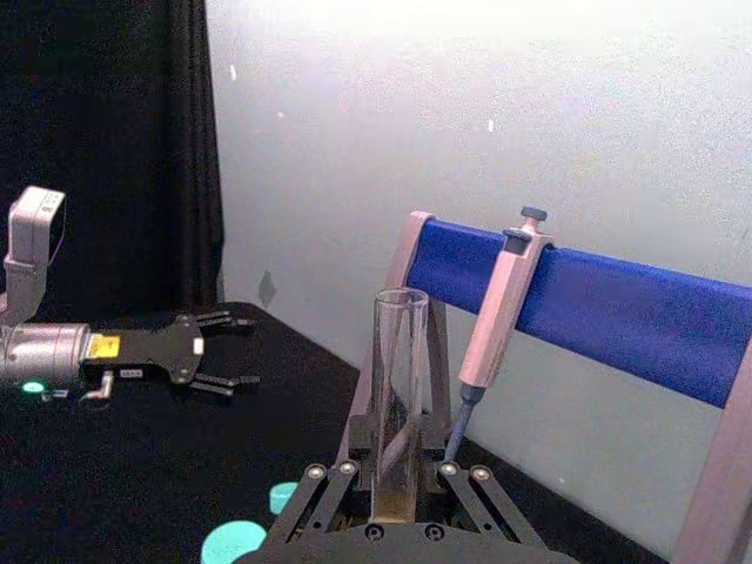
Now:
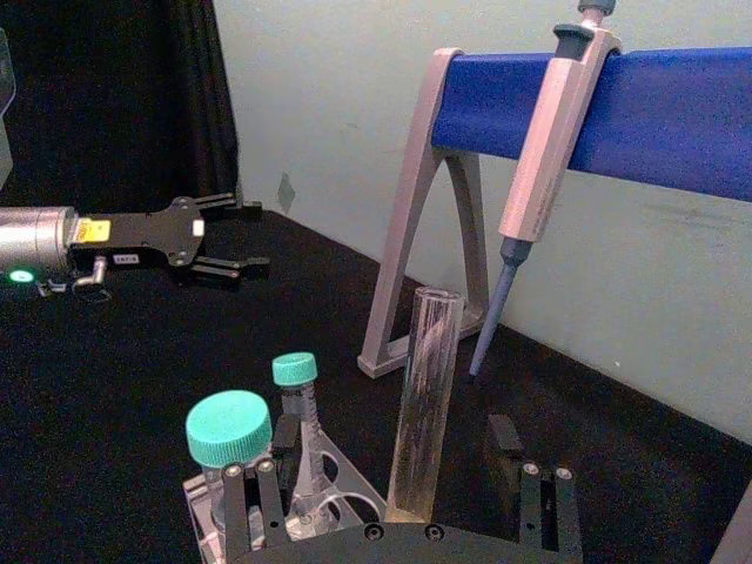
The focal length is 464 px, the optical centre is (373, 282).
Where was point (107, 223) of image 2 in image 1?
[117, 340]
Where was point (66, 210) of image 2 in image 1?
[83, 328]
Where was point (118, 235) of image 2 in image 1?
[126, 352]
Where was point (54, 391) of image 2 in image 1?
[39, 495]
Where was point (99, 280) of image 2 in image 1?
[107, 394]
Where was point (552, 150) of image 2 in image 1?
[501, 319]
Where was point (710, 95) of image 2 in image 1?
[614, 293]
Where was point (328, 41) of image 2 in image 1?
[318, 168]
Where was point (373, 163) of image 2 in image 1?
[352, 276]
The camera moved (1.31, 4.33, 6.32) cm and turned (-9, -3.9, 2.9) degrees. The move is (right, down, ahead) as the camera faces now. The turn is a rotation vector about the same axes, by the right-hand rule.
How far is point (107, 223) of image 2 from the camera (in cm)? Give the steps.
Same point in image 1: (117, 340)
Lens distortion: small
Without the rotation = (117, 340) rotated by (9, 3.9, -2.9) degrees = (160, 278)
Disparity in y = 278 - 223 = 55 px
Pixels from centre = 278 - 282 = -4 px
Depth = (focal length * move down - pixels from centre * move ahead) / disparity = (464 * 4.33 - (-4) * 6.32) / 55 = (2009.12 - (-25.28)) / 55 = 2034.4 / 55 = 37.0 cm
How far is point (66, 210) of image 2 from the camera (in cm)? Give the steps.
Same point in image 1: (83, 328)
Lens distortion: small
Without the rotation = (83, 328) rotated by (9, 3.9, -2.9) degrees = (127, 268)
Disparity in x = 127 - 66 = 61 px
Pixels from centre = 127 - 373 = -246 px
Depth = (focal length * move right - pixels from centre * move ahead) / disparity = (464 * 1.31 - (-246) * 6.32) / 61 = (607.84 - (-1554.72)) / 61 = 2162.56 / 61 = 35.5 cm
